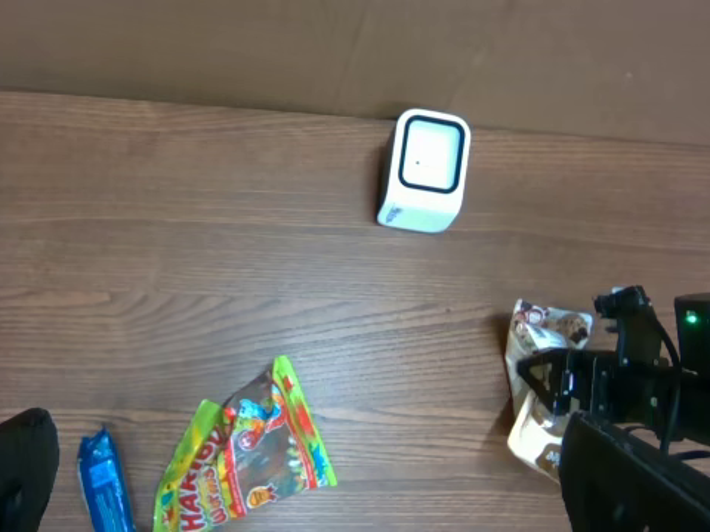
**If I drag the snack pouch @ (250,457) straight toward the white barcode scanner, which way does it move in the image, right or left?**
Right

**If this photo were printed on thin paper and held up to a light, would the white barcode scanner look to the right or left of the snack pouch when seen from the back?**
Left

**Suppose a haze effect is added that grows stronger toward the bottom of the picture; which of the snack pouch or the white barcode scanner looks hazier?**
The snack pouch

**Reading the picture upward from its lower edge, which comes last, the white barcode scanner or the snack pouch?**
The white barcode scanner

